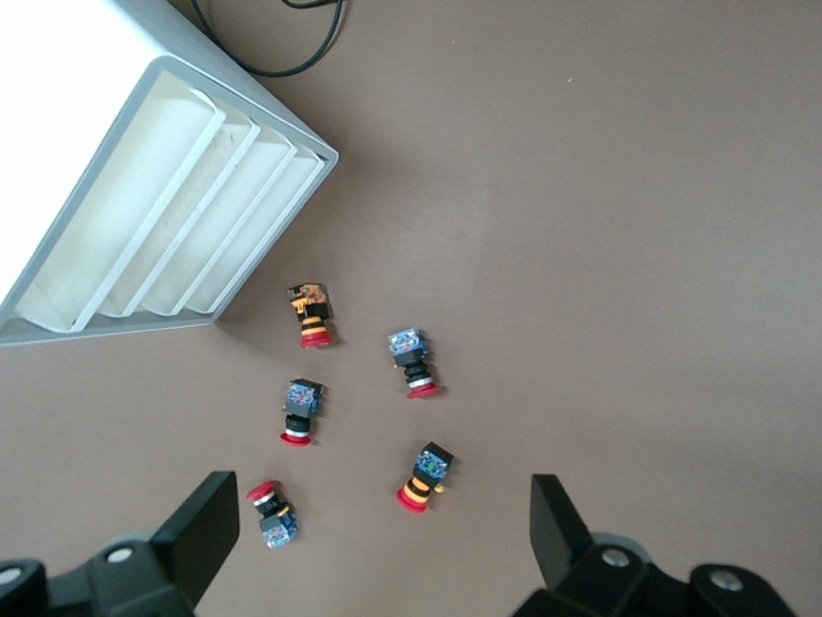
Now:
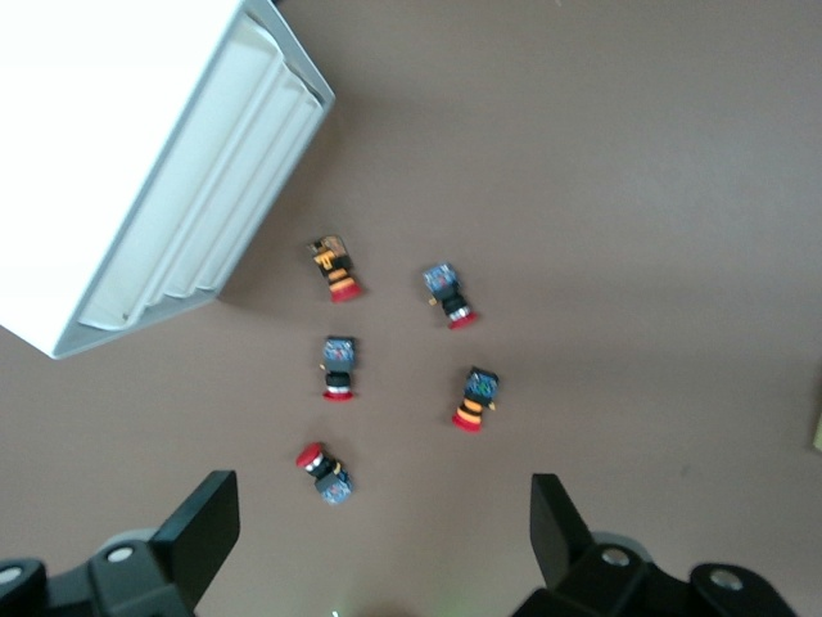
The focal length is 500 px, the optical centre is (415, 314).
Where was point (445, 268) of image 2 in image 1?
[411, 333]
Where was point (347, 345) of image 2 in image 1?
[311, 391]
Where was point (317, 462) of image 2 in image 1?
[265, 499]
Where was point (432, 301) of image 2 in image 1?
[395, 364]
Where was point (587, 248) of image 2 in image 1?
[572, 340]
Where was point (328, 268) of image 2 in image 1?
[301, 313]
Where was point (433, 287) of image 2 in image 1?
[395, 350]
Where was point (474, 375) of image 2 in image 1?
[425, 453]
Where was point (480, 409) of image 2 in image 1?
[427, 489]
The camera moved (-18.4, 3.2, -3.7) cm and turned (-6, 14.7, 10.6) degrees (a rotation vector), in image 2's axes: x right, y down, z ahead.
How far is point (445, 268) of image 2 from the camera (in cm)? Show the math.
Match in image 1: (411, 333)
Lens distortion: small
With the camera's turn undone = (411, 333) rotated by (6, -14.7, -10.6) degrees = (279, 293)
Parallax in x = 279 - 445 = -166 px
Pixels from centre = 279 - 415 = -136 px
Depth = (focal length × move right - pixels from centre × move ahead) / parallax = (500 × (-18.4) - (-136) × (-3.7)) / (-166) = (-9200 - 503.2) / (-166) = -9703.2 / (-166) = 58.5 cm
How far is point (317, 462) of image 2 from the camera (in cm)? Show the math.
Match in image 1: (265, 499)
Lens distortion: small
With the camera's turn undone = (265, 499) rotated by (6, -14.7, -10.6) degrees = (156, 496)
Parallax in x = 156 - 317 = -161 px
Pixels from centre = 156 - 415 = -259 px
Depth = (focal length × move right - pixels from centre × move ahead) / parallax = (500 × (-18.4) - (-259) × (-3.7)) / (-161) = (-9200 - 958.3) / (-161) = -10158.3 / (-161) = 63.1 cm
